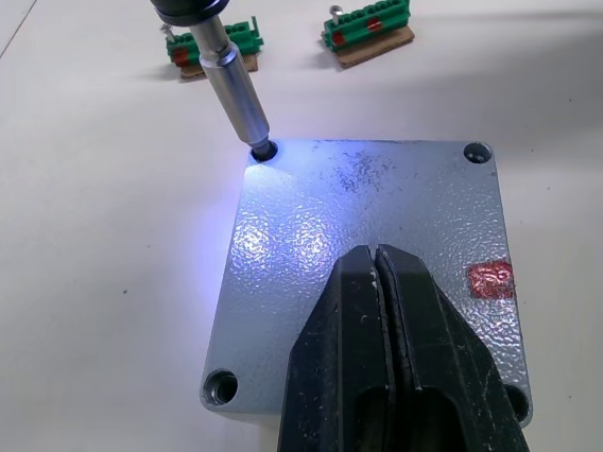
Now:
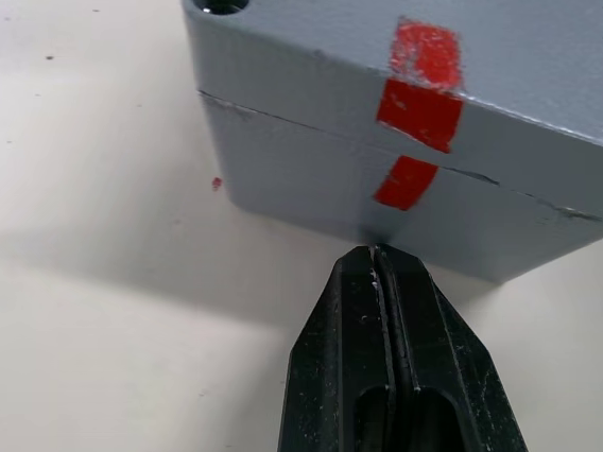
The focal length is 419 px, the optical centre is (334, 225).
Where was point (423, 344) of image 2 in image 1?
on the gripper
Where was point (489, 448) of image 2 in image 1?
on the gripper
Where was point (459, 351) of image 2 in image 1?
on the gripper
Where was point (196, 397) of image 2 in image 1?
out of view
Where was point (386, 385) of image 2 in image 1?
on the gripper
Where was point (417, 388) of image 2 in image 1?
on the gripper
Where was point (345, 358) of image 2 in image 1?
on the gripper
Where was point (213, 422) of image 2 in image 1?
out of view
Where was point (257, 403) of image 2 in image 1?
out of view
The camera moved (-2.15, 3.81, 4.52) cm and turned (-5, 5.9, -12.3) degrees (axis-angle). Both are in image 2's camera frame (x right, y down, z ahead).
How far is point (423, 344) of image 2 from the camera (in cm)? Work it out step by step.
In image 1: it moves with the camera, so can't triangulate
Estimated depth ≈ 6.2 cm
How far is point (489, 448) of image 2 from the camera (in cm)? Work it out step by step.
In image 1: it moves with the camera, so can't triangulate
Estimated depth ≈ 5.2 cm
